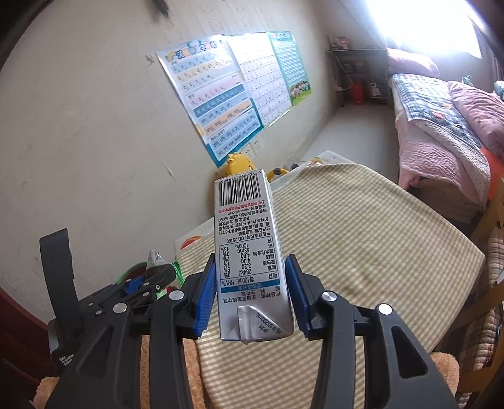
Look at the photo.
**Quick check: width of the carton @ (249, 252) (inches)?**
Roughly 1.5 in.

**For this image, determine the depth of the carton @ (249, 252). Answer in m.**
It's roughly 0.110 m from the lens.

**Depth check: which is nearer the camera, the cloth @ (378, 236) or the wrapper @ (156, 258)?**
the wrapper

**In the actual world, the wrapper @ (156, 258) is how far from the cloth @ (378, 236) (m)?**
About 0.362 m, straight-line.

